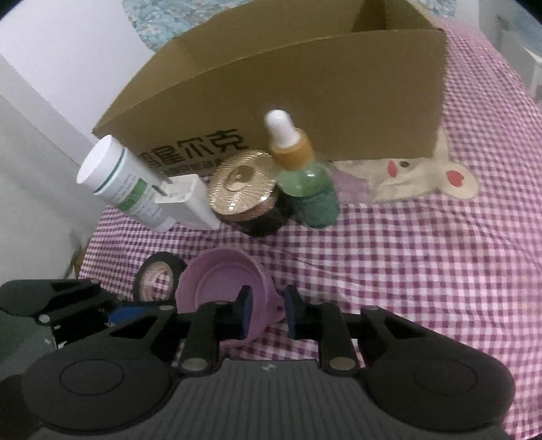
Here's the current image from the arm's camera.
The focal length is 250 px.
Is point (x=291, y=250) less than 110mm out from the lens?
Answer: No.
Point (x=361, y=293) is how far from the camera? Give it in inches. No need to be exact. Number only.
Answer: 6
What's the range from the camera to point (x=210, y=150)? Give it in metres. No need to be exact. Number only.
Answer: 0.21
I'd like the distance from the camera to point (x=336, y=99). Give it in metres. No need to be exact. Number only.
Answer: 0.14
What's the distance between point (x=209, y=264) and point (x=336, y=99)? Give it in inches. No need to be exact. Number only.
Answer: 6
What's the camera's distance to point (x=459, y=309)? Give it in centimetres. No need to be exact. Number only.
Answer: 12
